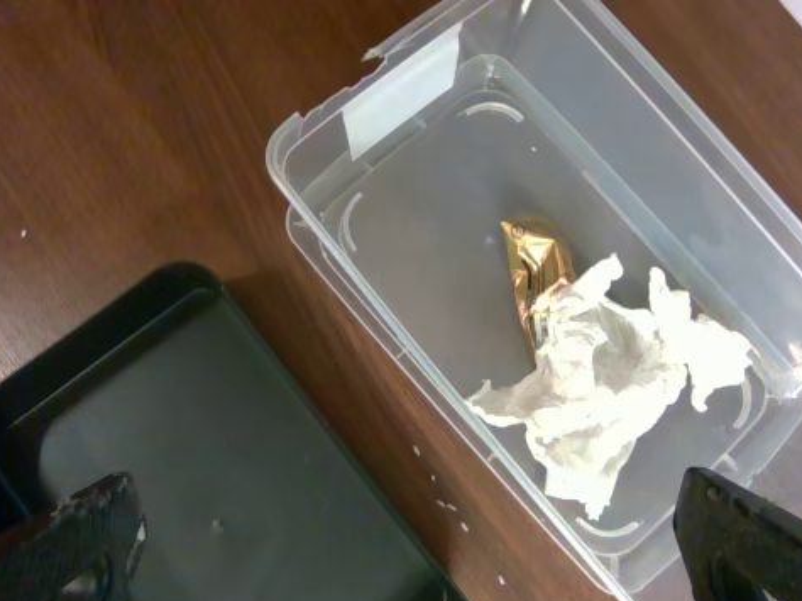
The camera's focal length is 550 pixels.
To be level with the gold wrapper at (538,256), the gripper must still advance 9.5 in.
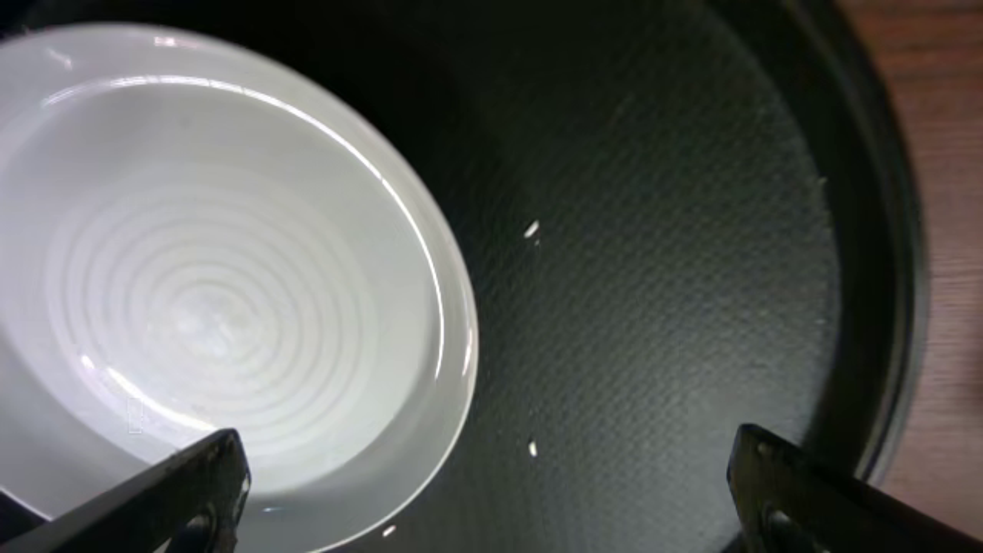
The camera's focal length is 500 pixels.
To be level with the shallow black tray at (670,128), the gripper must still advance 3.7 in.
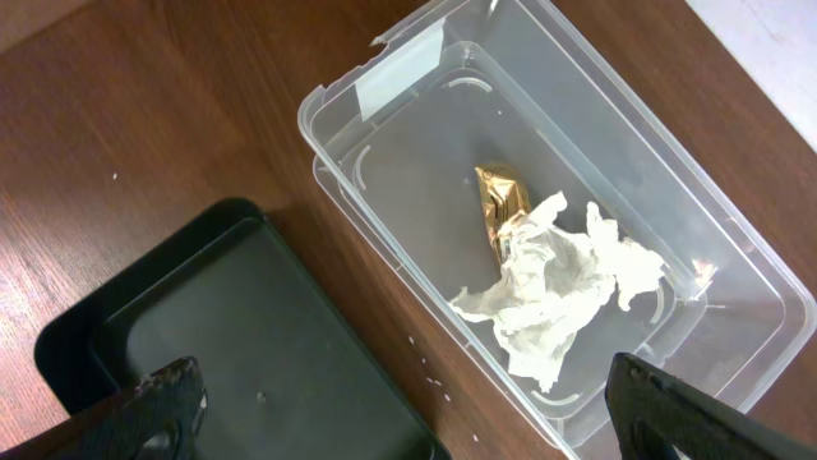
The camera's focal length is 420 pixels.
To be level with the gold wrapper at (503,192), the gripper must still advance 9.4 in.
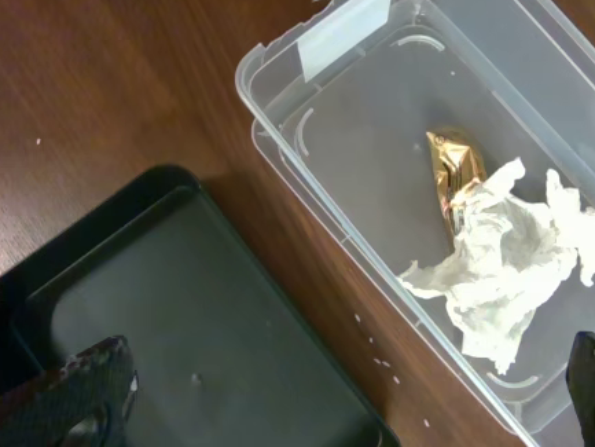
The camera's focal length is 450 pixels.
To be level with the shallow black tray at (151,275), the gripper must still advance 8.1 in.
